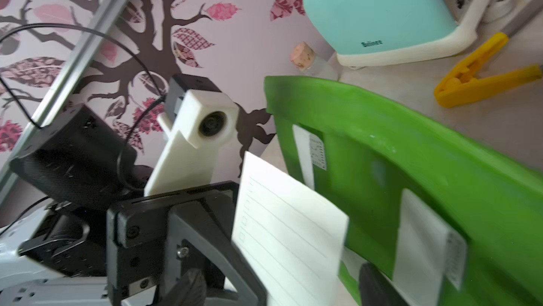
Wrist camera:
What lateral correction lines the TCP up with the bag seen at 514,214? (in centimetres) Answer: right by 6.8 centimetres
